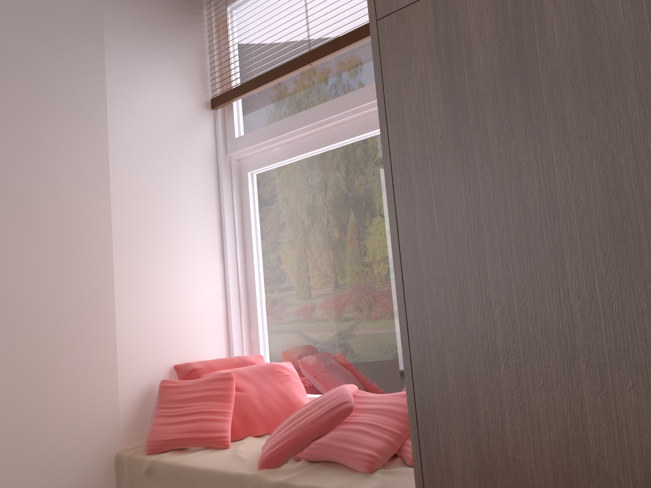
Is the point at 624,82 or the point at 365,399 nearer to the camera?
the point at 624,82

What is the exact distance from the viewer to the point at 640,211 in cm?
111

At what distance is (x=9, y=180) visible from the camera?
221 cm

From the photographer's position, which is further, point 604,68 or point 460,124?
point 460,124

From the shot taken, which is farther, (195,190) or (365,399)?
(195,190)

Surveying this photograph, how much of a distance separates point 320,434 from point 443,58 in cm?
120

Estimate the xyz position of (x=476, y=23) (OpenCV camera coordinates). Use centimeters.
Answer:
(36, -53, 135)

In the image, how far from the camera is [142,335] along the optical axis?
2450mm

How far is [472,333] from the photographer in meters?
1.33

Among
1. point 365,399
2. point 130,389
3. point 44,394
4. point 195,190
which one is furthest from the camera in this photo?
point 195,190

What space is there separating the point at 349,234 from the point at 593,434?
1.47 meters

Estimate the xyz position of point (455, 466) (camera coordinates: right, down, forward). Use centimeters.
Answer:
(31, 53, 134)

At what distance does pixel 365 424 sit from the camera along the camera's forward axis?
5.98 ft

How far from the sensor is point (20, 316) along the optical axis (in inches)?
85.0

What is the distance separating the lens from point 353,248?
2474 millimetres

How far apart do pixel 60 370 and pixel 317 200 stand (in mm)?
1290

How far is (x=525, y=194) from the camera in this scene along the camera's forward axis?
1257mm

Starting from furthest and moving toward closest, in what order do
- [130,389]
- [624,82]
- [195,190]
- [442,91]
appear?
[195,190] > [130,389] > [442,91] > [624,82]

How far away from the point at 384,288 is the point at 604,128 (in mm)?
1316

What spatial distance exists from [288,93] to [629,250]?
1890mm

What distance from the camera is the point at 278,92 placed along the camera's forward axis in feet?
8.94

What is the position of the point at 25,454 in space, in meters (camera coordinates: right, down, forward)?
(-1.12, 0.78, 2.10)

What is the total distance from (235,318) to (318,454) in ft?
3.74
